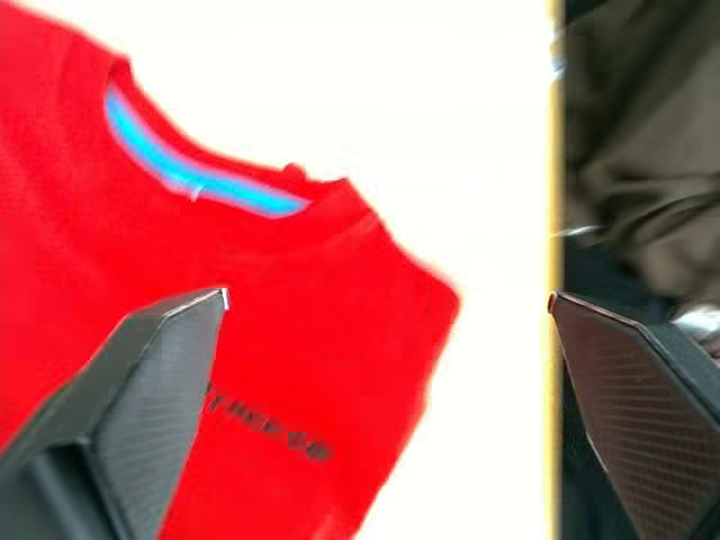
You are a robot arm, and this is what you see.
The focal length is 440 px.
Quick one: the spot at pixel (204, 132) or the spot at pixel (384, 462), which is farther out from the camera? The spot at pixel (204, 132).
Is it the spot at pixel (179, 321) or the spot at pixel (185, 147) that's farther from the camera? The spot at pixel (185, 147) is the farther one.
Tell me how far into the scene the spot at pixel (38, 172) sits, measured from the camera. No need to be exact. 175 mm or so.
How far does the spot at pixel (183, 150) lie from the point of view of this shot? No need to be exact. Close to 198 mm.
